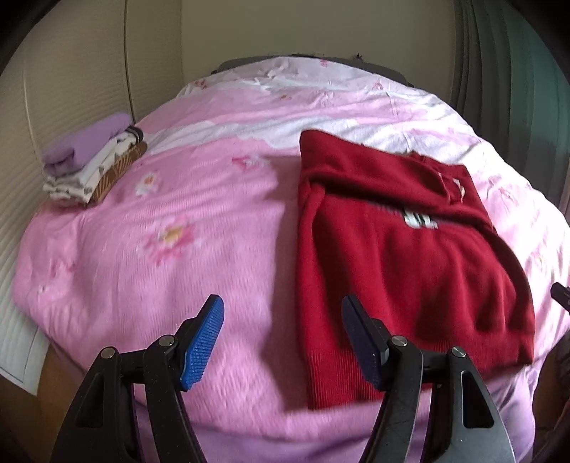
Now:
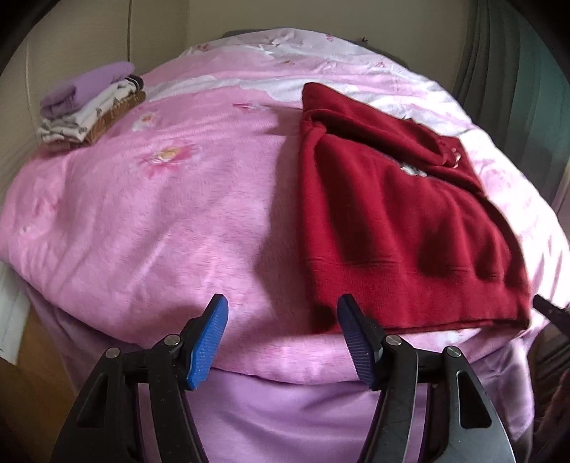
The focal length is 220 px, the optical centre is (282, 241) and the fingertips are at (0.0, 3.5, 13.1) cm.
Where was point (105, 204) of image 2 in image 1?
[119, 288]
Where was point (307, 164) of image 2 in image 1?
[304, 249]
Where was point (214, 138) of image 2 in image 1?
[214, 211]
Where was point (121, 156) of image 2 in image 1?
[128, 234]
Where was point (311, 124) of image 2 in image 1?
[309, 189]
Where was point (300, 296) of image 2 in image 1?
[300, 380]
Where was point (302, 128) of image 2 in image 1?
[301, 194]
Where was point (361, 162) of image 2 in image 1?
[360, 230]
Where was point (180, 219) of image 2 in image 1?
[189, 312]
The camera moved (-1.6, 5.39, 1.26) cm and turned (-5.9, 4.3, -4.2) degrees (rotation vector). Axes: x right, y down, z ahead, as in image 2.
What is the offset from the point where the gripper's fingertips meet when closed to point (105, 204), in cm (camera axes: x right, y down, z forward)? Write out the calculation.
Same point in image 1: (119, 288)
Lens distortion: too large to triangulate
Estimated depth: about 15.9 cm
Right of the camera: about -17.1 cm
Down from the camera: about -3.6 cm
Offset = (right, down, depth) - fingertips = (-17.1, -3.6, 15.9) - (0.0, 3.5, 13.1) = (-17.1, -7.1, 2.8) cm
Would the fingertips close on that exact spot? no
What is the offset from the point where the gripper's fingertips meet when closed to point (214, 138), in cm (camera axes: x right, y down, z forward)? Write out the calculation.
Same point in image 1: (214, 211)
Lens distortion: too large to triangulate
Estimated depth: about 22.7 cm
Right of the camera: about -7.8 cm
Down from the camera: about -12.1 cm
Offset = (right, down, depth) - fingertips = (-7.8, -12.1, 22.7) - (0.0, 3.5, 13.1) = (-7.8, -15.6, 9.6) cm
Would the fingertips close on that exact spot? no
